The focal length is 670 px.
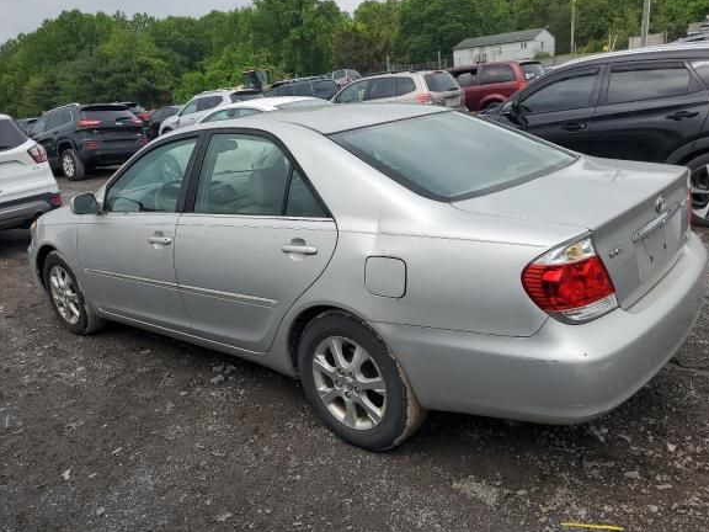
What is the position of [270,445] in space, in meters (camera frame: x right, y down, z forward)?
(-0.43, 0.91, 3.37)

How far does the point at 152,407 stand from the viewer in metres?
3.92

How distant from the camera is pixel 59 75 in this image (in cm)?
7221

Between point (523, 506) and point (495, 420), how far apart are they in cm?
69

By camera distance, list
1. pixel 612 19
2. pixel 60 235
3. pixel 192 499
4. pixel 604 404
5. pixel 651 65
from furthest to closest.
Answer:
1. pixel 612 19
2. pixel 651 65
3. pixel 60 235
4. pixel 192 499
5. pixel 604 404

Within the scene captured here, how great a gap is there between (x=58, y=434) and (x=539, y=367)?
8.95ft

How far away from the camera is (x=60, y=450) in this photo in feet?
11.7

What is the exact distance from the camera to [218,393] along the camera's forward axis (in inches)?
157

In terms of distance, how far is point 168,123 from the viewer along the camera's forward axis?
56.4 feet

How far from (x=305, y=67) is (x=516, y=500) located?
67.0 m

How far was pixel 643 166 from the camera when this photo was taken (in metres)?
3.42

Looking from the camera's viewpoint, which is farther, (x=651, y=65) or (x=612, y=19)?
(x=612, y=19)

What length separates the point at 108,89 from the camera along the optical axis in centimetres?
5748

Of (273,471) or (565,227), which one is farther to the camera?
(273,471)

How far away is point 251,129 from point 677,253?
224 cm

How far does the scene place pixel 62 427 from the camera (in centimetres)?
380

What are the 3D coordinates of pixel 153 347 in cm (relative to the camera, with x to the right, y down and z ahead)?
(-145, 59, 480)

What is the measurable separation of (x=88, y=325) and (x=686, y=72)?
18.9ft

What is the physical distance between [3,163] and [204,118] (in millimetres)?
5540

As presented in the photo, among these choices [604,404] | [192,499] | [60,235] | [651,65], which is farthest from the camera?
[651,65]

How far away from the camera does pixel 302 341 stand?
128 inches

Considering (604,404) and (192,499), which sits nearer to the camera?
(604,404)

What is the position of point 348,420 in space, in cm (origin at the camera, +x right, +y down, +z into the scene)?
(-3, 74, 320)
